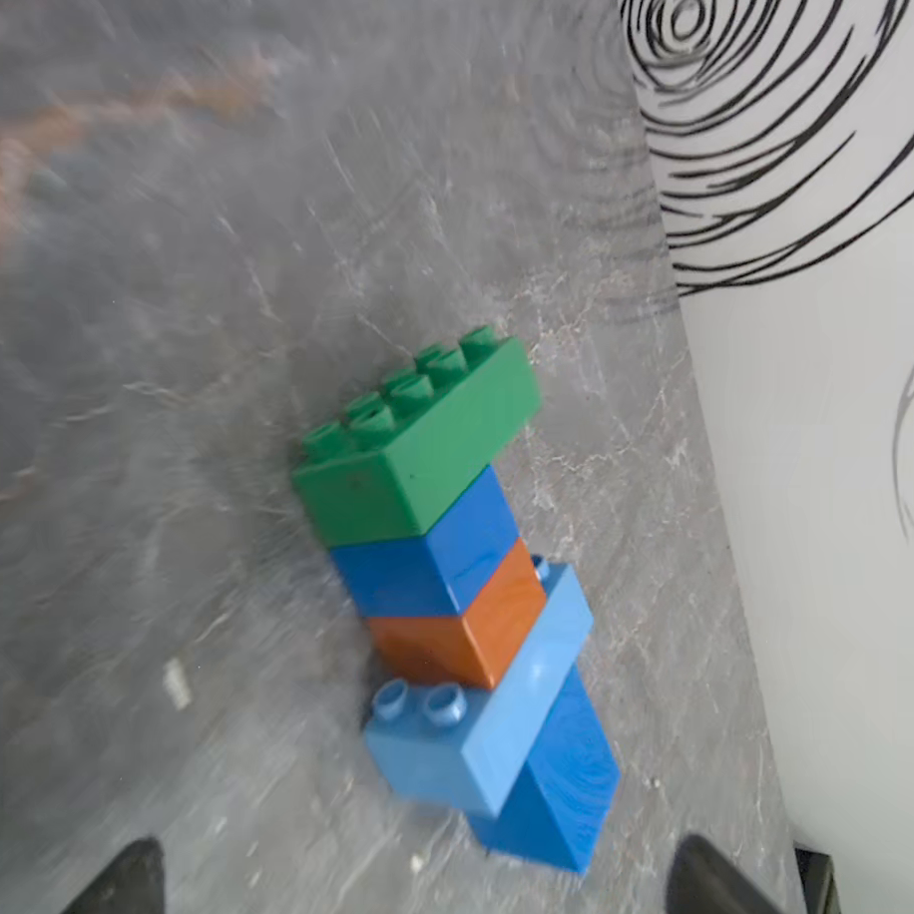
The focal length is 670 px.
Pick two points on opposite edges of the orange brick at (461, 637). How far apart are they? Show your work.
Real size ≈ 4.2 cm
Endpoints: (394, 672), (545, 594)
Apparent size = sqrt((545 - 394)^2 + (672 - 594)^2) = 170 px
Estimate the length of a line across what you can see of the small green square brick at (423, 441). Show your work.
Real size ≈ 6.9 cm
Endpoints: (312, 521), (530, 366)
Apparent size = sqrt((530 - 312)^2 + (521 - 366)^2) = 267 px
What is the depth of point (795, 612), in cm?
43.3
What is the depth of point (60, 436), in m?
0.119
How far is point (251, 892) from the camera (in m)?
0.136
